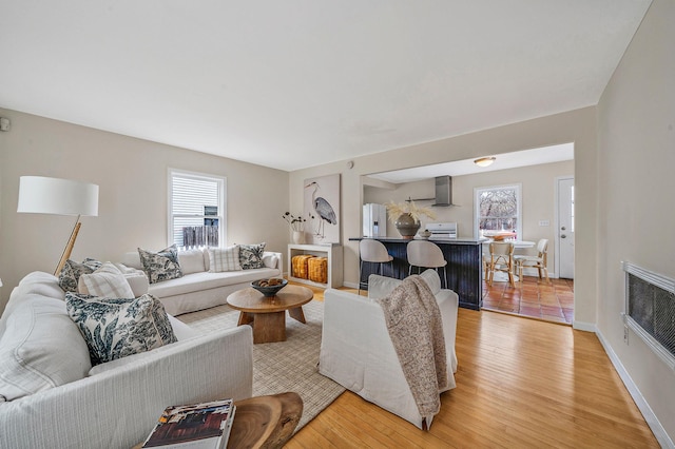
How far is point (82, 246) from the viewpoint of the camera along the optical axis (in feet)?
10.4

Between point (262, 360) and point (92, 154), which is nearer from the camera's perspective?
point (262, 360)

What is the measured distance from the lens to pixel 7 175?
2711 mm

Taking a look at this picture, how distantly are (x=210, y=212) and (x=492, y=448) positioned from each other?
461 centimetres

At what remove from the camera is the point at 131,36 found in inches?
66.4

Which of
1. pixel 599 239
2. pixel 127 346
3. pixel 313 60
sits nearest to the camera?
pixel 127 346

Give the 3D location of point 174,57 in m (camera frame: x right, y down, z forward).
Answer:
(-1.22, -1.25, 1.90)

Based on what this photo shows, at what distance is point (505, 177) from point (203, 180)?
248 inches

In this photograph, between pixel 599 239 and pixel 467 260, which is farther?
pixel 467 260

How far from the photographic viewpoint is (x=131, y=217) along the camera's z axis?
3562 millimetres

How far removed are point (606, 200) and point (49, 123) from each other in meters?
5.95

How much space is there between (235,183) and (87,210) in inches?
102

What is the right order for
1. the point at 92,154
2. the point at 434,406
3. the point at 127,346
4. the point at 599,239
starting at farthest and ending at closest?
the point at 92,154 → the point at 599,239 → the point at 434,406 → the point at 127,346

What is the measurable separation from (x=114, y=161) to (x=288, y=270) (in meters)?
3.31

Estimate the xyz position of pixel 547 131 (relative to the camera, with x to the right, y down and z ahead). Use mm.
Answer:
(2399, -1064, 2887)

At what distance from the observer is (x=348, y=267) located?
15.6ft

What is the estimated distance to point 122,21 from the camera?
1.57 metres

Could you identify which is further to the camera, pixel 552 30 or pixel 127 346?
pixel 552 30

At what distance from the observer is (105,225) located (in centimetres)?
334

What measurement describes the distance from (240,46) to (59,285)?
2.12m

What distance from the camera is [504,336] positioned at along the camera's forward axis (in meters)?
2.62

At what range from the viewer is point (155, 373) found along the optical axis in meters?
0.91

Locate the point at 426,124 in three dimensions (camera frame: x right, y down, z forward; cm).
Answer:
(111, -124, 316)
